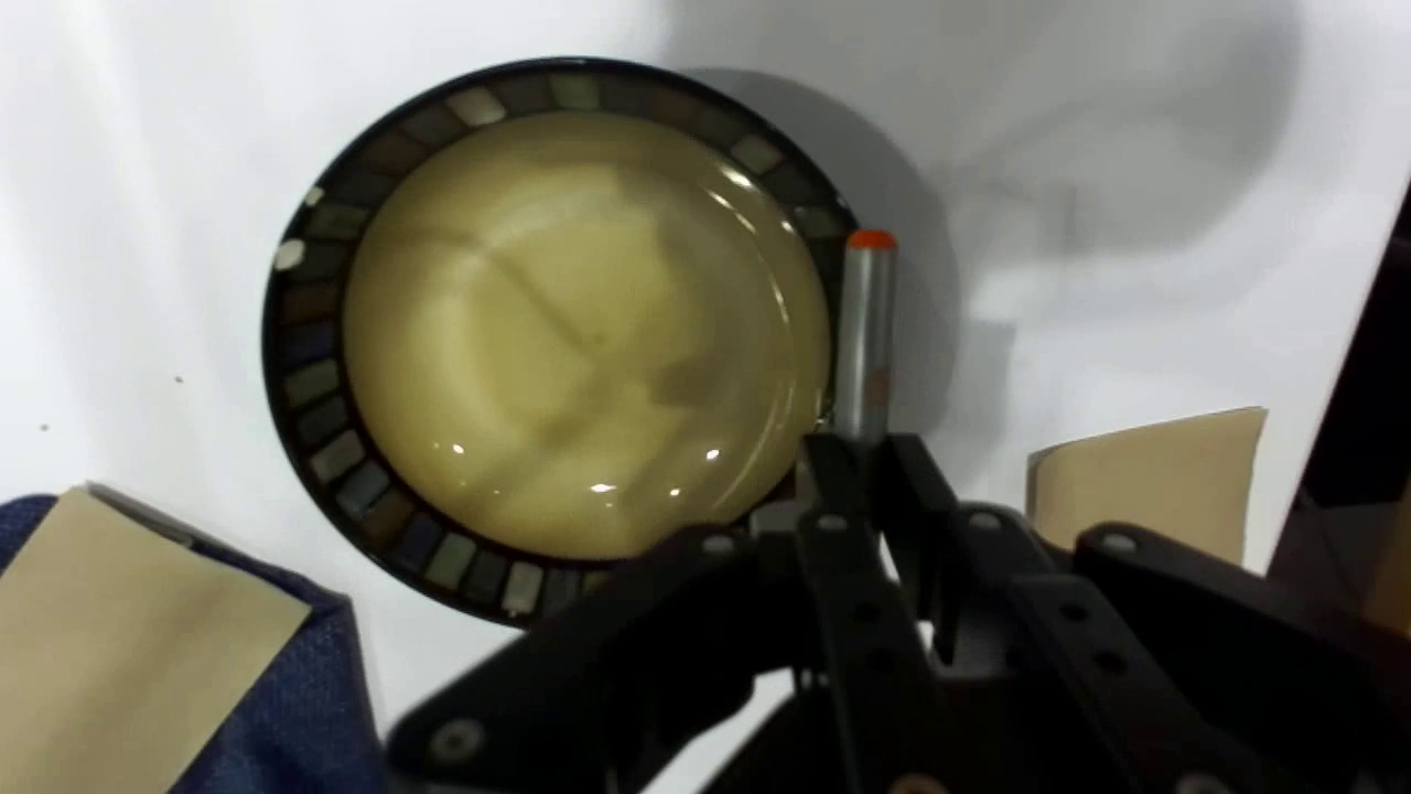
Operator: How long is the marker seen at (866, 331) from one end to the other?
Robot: 42 mm.
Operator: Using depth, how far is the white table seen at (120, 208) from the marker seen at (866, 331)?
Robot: 268 mm.
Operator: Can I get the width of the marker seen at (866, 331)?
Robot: 11 mm.
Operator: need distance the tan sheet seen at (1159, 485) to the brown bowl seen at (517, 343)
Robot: 287 mm.
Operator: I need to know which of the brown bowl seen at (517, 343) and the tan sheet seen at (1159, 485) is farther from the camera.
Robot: The tan sheet.
